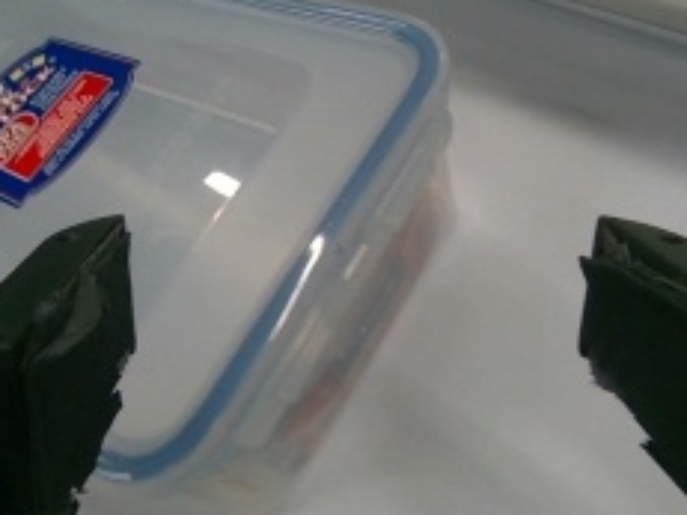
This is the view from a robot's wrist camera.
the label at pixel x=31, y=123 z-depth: 166 mm
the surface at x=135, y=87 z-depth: 163 mm
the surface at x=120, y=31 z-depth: 177 mm
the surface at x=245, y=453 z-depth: 126 mm
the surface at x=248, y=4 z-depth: 169 mm
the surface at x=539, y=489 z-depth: 168 mm
